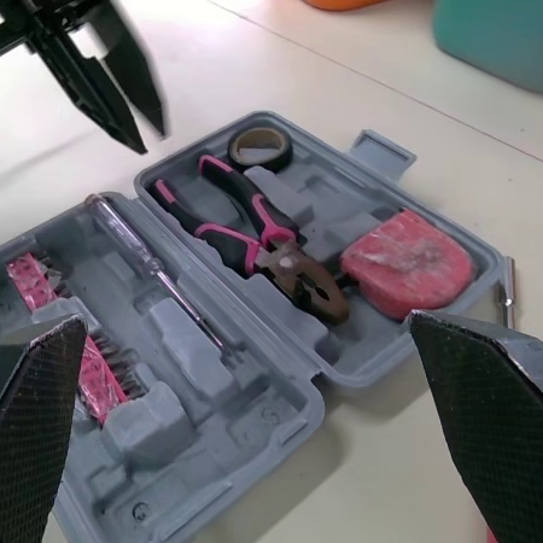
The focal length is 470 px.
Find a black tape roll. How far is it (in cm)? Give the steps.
Location: (263, 147)
Opposite edges: (228, 146), (292, 150)
Apparent size = sqrt((292 - 228)**2 + (150 - 146)**2) = 64 px
Actual size ~ 4.5 cm
Distance = focal length * actual size / apparent size = 470 * 4.5 / 64 = 33.0 cm
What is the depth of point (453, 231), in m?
0.252
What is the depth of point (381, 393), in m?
0.218
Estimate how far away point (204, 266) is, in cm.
26.2
